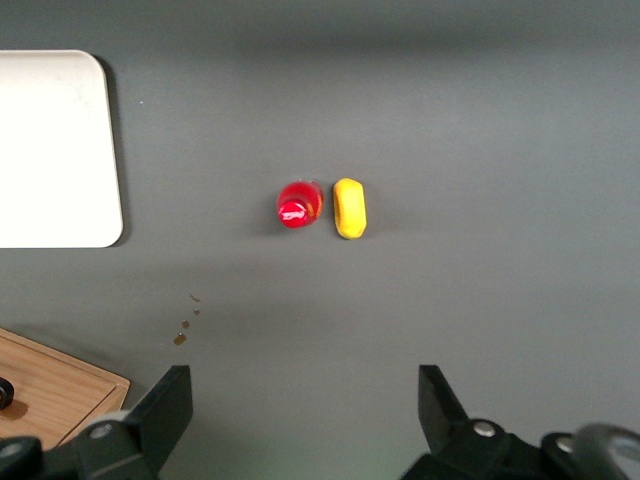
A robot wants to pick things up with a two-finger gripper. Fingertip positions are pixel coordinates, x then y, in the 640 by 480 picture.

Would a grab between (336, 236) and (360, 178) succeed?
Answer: Yes

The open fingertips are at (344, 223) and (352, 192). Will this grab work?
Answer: No

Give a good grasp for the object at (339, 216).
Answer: [[340, 238], [356, 176]]

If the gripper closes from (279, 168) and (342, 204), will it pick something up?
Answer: No

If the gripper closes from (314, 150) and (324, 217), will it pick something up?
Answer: No

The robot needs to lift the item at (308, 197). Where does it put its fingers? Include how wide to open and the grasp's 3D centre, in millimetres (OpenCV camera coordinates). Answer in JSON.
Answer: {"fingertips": [[262, 194], [334, 222]], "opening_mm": 80, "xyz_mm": [-27, -33, 397]}

